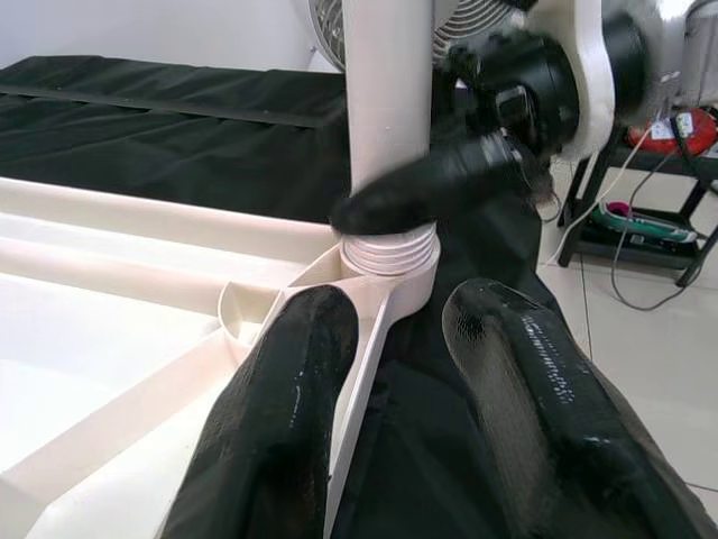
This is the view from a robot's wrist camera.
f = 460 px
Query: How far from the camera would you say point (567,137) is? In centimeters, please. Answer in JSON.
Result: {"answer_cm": 18.5}
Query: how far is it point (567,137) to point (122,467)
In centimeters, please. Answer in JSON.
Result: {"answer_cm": 22.9}
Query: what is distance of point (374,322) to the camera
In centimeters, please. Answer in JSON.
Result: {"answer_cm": 23.3}
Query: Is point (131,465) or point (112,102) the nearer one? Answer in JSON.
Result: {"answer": "point (131,465)"}
